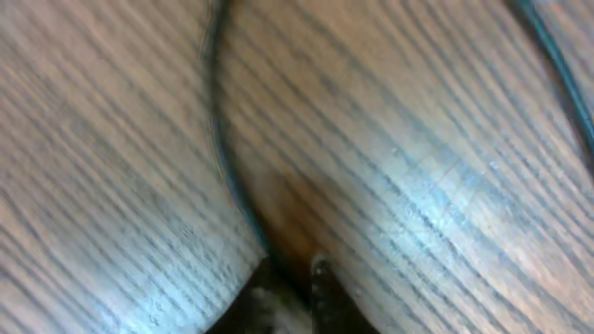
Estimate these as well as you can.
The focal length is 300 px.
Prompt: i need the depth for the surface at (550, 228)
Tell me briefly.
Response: Maybe 9.4cm.

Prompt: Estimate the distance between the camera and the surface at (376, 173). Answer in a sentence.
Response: It's about 9.3cm away.

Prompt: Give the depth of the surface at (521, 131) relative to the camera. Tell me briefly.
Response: 9.0cm from the camera.

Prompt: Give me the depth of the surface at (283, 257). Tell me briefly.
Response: Somewhere near 9.6cm.

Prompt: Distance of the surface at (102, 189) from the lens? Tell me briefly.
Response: About 9.5cm.

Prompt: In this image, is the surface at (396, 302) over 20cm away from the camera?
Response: no

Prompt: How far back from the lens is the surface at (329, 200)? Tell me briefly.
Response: Close to 9.4cm.

